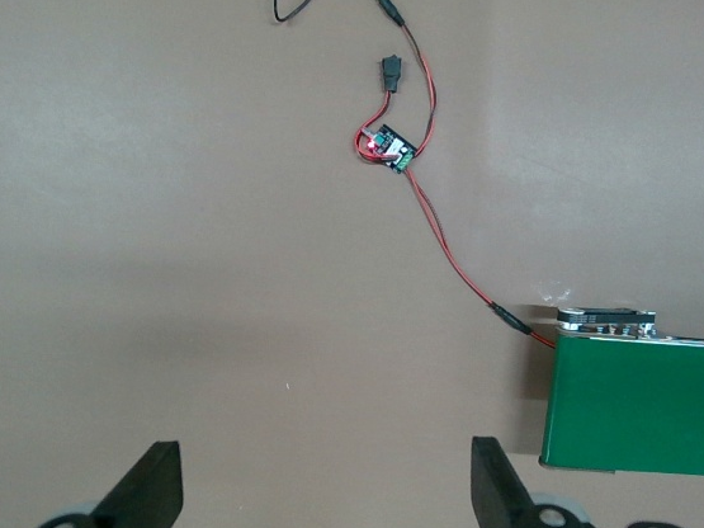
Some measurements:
depth at the spot at pixel (478, 202) (inches):
22.5
3D dist the spot at pixel (341, 206) to the spot at pixel (81, 419) (inches):
16.3
estimated depth of the spot at pixel (81, 419) (inches):
23.9
distance the spot at pixel (478, 202) to the spot at pixel (386, 369) (inches):
9.0
